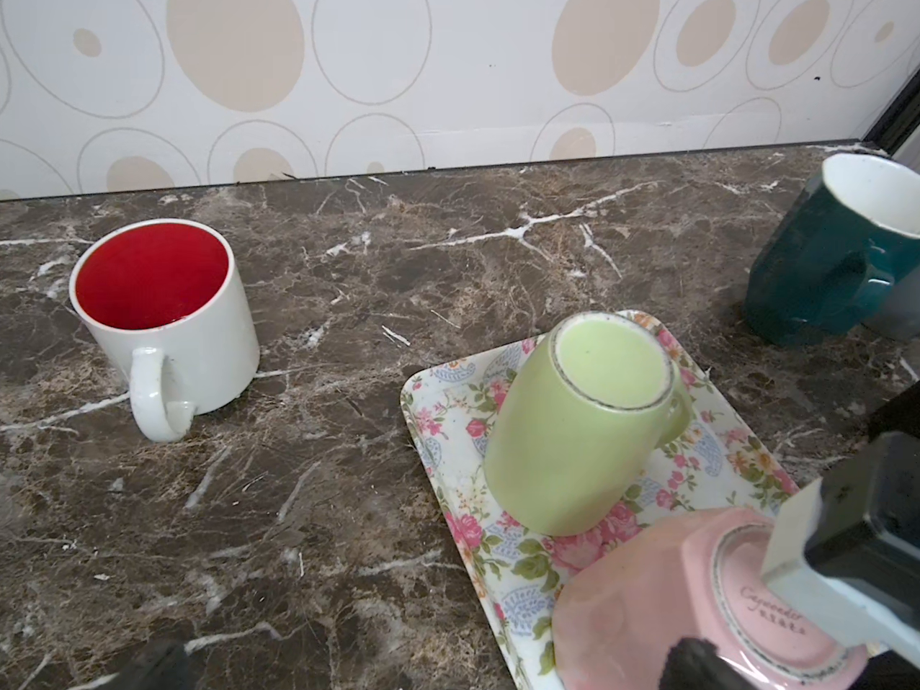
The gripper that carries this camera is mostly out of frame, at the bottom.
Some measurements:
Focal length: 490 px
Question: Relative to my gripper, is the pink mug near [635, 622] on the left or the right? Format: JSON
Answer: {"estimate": "right"}

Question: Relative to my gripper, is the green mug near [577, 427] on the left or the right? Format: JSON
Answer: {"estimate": "right"}

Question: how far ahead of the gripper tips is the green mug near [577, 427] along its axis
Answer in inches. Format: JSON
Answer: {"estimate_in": 4.9}

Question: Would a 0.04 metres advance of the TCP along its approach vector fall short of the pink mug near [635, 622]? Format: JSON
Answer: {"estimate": true}

